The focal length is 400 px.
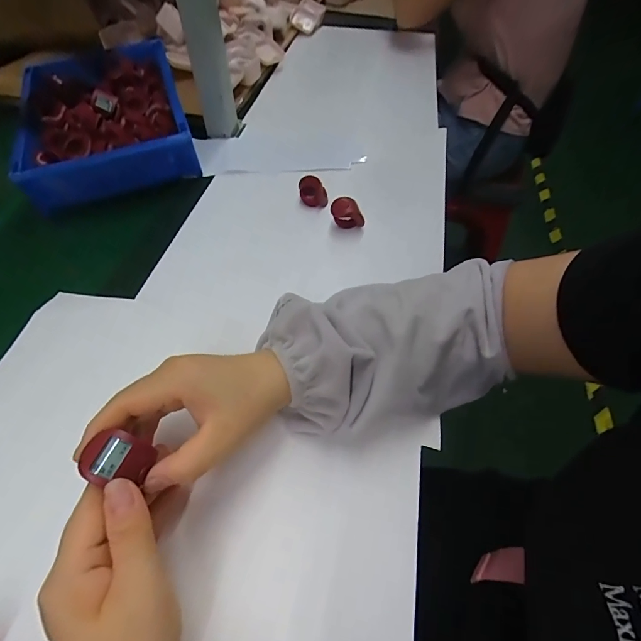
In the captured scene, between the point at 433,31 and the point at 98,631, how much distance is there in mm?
1060

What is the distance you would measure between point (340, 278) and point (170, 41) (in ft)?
1.78

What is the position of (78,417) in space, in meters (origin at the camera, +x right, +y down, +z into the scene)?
(-0.469, 0.188, 0.768)

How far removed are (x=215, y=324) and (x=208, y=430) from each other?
0.56 meters

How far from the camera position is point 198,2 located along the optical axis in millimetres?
490

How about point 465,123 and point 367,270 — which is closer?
point 367,270

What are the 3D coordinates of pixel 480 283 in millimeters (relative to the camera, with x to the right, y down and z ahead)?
(131, -30, 325)

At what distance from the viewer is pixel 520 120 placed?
0.85m

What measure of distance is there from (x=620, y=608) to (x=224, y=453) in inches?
8.56

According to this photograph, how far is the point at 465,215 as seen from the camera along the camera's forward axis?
1084 millimetres

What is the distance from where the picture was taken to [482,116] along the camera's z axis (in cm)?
90.8

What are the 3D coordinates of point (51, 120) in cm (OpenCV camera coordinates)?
(-37.2, -27.6, 54.8)

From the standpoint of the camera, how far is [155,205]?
590 mm

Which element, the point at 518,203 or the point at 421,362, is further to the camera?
the point at 518,203

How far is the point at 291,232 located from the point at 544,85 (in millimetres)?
644

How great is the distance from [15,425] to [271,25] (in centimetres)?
92.8

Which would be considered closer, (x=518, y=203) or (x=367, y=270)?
(x=367, y=270)

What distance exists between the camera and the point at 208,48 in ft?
1.73

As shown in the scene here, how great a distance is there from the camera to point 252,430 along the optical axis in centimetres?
26.3

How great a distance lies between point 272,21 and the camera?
82.0 cm

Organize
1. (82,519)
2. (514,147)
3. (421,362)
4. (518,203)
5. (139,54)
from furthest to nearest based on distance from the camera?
(518,203), (514,147), (139,54), (421,362), (82,519)

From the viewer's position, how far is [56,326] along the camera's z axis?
0.72 metres

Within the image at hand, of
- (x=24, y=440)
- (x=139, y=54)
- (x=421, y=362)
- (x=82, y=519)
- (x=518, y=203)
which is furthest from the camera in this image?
(x=518, y=203)
